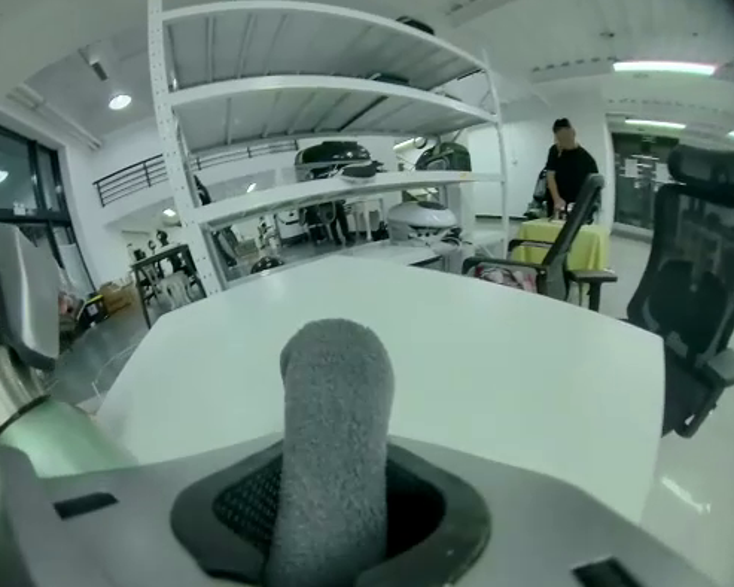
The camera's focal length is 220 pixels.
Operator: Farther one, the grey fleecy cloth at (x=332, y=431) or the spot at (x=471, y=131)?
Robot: the spot at (x=471, y=131)
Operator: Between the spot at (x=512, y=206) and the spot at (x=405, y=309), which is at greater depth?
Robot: the spot at (x=512, y=206)
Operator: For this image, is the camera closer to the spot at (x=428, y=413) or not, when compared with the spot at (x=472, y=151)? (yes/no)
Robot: yes
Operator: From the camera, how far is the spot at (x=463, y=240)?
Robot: roughly 1320 millimetres
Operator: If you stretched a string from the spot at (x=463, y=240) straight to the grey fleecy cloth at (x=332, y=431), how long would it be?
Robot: roughly 1437 millimetres
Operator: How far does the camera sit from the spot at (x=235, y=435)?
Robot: roughly 140 millimetres
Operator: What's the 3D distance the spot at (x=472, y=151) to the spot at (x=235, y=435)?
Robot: roughly 5997 millimetres
